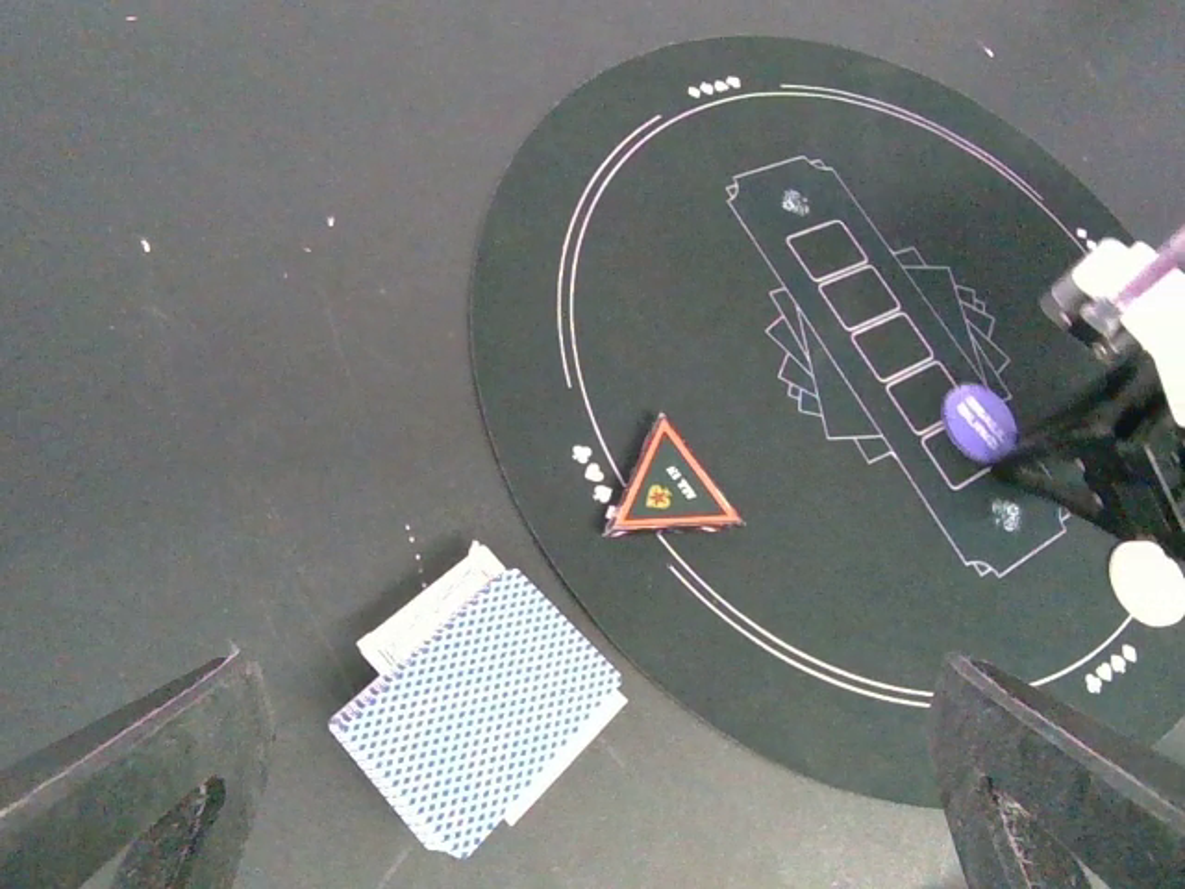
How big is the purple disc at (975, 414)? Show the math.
Real size ~ 4.6 cm
Edges: (961, 385), (998, 460)
Size in pixels = sqrt((998 - 961)**2 + (460 - 385)**2) = 84 px
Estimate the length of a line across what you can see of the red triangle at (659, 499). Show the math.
Real size ~ 5.5 cm
Edges: (611, 536), (702, 468)
Size in pixels = sqrt((702 - 611)**2 + (536 - 468)**2) = 114 px
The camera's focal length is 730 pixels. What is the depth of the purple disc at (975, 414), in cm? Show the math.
Distance = focal length * real size / size in pixels = 730 * 4.6 / 84 = 40.0 cm
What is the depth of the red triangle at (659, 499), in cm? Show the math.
Distance = focal length * real size / size in pixels = 730 * 5.5 / 114 = 35.2 cm
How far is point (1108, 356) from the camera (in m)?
0.318
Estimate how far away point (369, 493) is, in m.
0.324
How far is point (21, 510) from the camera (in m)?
0.289
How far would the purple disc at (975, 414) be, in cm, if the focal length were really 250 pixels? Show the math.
Distance = focal length * real size / size in pixels = 250 * 4.6 / 84 = 13.7 cm
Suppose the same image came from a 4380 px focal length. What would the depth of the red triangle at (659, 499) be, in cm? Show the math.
Distance = focal length * real size / size in pixels = 4380 * 5.5 / 114 = 211.3 cm
